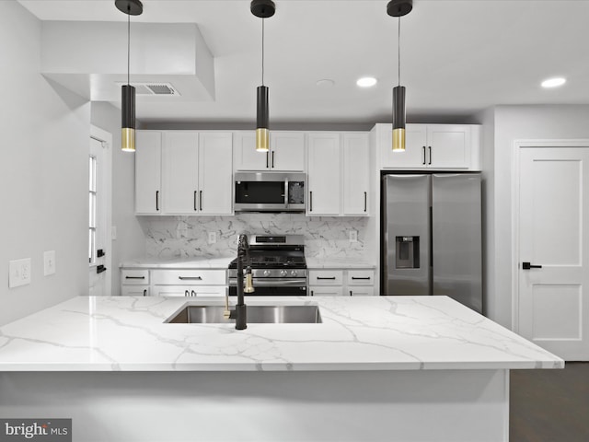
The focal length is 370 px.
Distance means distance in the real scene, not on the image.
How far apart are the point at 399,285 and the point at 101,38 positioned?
9.82 feet

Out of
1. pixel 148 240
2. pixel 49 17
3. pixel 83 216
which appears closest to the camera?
pixel 49 17

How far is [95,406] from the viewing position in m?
1.32

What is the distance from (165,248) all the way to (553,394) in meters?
3.89

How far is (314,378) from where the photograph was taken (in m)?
1.34

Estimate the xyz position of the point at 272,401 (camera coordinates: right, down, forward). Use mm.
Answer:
(-78, 650, 1340)

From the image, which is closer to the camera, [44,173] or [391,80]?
[44,173]

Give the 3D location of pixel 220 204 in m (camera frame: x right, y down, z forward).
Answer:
(-0.78, -0.17, 3.92)

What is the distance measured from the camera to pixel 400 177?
11.5 feet

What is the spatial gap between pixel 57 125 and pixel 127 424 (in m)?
1.59

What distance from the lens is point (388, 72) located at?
2.71 metres

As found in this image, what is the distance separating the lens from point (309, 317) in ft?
6.68

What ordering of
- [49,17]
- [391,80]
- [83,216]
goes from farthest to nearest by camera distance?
[391,80], [83,216], [49,17]

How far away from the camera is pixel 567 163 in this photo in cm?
349

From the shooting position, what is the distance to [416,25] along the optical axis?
2037 millimetres

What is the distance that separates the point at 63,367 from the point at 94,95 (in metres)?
1.68

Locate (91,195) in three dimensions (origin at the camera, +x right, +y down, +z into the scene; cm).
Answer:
(-175, -22, 321)

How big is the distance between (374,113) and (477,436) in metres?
3.09

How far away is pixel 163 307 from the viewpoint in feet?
6.30

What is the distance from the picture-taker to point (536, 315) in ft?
11.5

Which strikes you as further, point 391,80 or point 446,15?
point 391,80

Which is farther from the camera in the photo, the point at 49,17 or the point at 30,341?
the point at 49,17

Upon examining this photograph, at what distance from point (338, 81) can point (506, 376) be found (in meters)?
2.31
